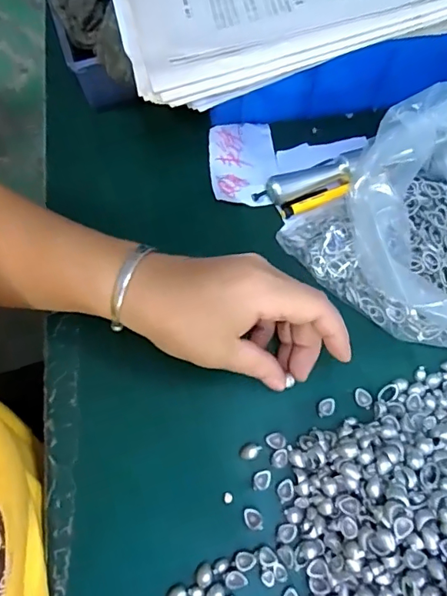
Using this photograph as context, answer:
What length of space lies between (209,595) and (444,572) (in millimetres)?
131

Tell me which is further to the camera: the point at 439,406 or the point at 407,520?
the point at 439,406

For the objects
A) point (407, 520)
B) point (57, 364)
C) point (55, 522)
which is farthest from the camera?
point (57, 364)

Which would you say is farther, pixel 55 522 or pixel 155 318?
pixel 55 522

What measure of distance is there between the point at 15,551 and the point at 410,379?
24.8 cm

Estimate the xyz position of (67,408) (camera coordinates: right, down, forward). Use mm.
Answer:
(-101, 72, 328)

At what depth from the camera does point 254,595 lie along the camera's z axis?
0.289m

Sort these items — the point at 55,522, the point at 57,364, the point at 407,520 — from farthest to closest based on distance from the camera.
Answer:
the point at 57,364 → the point at 55,522 → the point at 407,520

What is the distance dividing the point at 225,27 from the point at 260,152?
10.3 centimetres

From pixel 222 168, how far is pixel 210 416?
7.43 inches

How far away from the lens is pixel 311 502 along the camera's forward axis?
0.303 metres

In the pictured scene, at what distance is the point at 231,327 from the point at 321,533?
13.6 centimetres

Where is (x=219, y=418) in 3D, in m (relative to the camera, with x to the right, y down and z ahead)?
(-0.002, 0.078, 0.322)

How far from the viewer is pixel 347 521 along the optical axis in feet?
0.945

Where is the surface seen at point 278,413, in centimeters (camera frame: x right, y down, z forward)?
(3.7, 7.5, 32.3)

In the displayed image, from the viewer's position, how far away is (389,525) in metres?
0.274

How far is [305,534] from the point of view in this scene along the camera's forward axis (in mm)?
296

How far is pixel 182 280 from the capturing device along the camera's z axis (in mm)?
270

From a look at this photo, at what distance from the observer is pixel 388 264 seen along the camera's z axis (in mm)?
331

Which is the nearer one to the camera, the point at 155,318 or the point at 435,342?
the point at 155,318

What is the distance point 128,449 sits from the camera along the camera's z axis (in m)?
0.316

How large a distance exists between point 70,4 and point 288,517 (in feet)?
1.300

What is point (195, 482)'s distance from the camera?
1.022 feet
